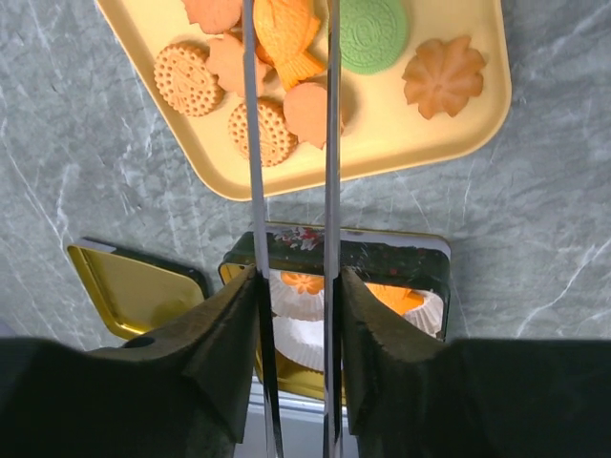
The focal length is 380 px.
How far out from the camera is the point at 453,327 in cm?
32.4

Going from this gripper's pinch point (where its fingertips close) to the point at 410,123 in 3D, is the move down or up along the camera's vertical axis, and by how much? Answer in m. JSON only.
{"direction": "up", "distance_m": 0.082}

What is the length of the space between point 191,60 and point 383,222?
17.2cm

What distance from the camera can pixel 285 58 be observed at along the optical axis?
217 mm

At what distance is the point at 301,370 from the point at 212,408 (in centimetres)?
33.9

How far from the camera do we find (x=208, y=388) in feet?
0.228

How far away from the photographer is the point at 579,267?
0.253 m

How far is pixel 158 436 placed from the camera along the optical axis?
0.183ft

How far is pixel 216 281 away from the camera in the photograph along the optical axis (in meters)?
0.394

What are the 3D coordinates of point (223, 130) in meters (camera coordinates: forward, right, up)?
(0.276, -0.065, 0.071)

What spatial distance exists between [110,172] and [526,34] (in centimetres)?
34.0

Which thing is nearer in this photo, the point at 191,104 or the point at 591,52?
the point at 591,52

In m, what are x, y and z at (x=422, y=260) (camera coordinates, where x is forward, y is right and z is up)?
(0.255, 0.075, -0.022)

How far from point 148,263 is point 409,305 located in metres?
0.267

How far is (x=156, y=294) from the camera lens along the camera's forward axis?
1.466 ft

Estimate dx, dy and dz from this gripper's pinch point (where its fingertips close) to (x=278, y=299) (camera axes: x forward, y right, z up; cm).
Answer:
(19.7, -2.6, -4.8)

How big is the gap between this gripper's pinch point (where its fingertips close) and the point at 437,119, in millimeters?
136

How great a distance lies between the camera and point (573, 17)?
7.00 inches

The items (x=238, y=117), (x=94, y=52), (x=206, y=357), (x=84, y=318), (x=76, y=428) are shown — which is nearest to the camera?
(x=76, y=428)

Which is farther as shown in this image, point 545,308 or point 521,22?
point 545,308

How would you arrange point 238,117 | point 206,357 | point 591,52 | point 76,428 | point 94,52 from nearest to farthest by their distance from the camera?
point 76,428
point 206,357
point 591,52
point 238,117
point 94,52

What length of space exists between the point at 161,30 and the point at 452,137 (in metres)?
0.199

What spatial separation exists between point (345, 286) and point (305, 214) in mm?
188

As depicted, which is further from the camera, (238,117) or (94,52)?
(94,52)

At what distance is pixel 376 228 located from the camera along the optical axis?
0.944 ft

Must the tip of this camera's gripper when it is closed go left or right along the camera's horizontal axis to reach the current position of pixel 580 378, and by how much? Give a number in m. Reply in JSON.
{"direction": "right", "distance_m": 0.028}

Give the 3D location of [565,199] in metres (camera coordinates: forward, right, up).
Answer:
(0.229, 0.156, 0.017)
